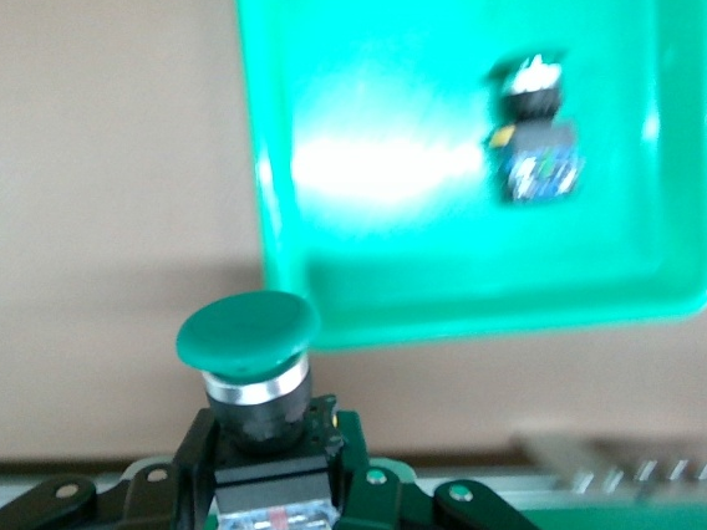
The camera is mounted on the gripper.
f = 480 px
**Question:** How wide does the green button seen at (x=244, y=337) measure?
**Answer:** around 36 millimeters

